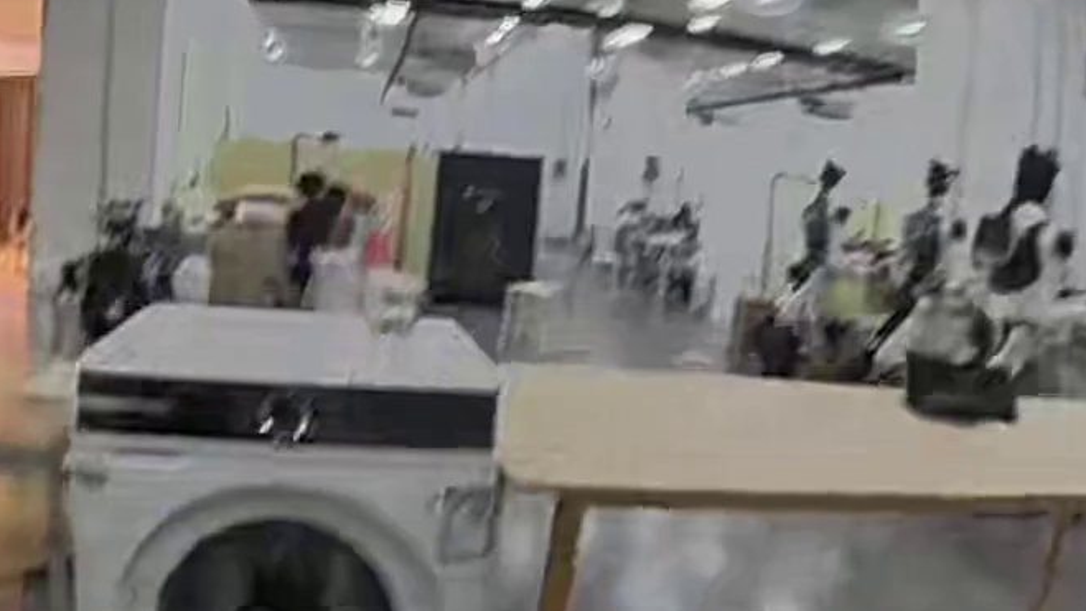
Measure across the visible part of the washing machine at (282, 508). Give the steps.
Real size: about 58.8 cm
Edges: (68, 501), (495, 516)
Size in pixels = sqrt((495 - 68)^2 + (516 - 501)^2) = 427 px
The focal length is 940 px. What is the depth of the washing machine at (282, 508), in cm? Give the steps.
Distance = focal length * real size / size in pixels = 940 * 58.8 / 427 = 129.4 cm
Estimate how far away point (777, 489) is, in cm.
124.5
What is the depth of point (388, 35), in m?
8.081
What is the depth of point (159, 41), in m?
5.680
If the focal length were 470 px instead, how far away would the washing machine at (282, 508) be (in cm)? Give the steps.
Distance = focal length * real size / size in pixels = 470 * 58.8 / 427 = 64.7 cm
